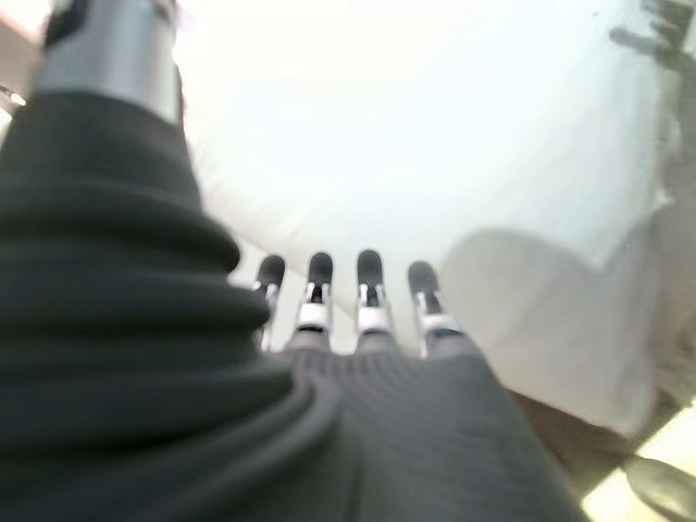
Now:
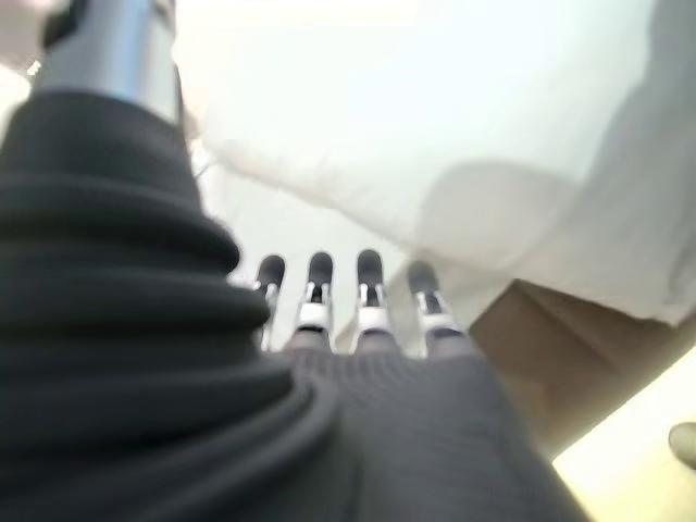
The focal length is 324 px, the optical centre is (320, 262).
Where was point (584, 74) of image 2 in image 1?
[527, 192]
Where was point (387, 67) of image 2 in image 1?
[356, 155]
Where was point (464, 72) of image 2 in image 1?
[423, 173]
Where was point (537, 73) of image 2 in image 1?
[486, 185]
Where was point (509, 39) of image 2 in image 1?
[463, 150]
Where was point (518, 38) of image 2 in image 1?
[470, 150]
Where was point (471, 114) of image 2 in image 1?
[428, 214]
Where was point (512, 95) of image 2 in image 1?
[464, 202]
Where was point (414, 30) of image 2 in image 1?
[382, 125]
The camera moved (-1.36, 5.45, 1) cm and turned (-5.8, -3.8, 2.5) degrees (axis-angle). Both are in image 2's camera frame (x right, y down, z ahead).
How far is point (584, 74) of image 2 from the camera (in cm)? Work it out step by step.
Match in image 1: (527, 192)
Lens distortion: small
With the camera's turn undone = (527, 192) rotated by (5.8, 3.8, -2.5) degrees = (561, 142)
Disparity in y = 142 − 74 = 68 px
Pixels from centre = 142 − 262 = -120 px
Depth = (focal length × move down − pixels from centre × move ahead) ÷ disparity = (324 × 5.45 − (-120) × 1) ÷ 68 = (1765.8 − (-120)) ÷ 68 = 1885.8 ÷ 68 = 27.7 cm
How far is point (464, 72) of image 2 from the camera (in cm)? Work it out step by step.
Match in image 1: (423, 173)
Lens distortion: small
With the camera's turn undone = (423, 173) rotated by (5.8, 3.8, -2.5) degrees = (446, 129)
Disparity in y = 129 − 72 = 57 px
Pixels from centre = 129 − 262 = -133 px
Depth = (focal length × move down − pixels from centre × move ahead) ÷ disparity = (324 × 5.45 − (-133) × 1) ÷ 57 = (1765.8 − (-133)) ÷ 57 = 1898.8 ÷ 57 = 33.3 cm
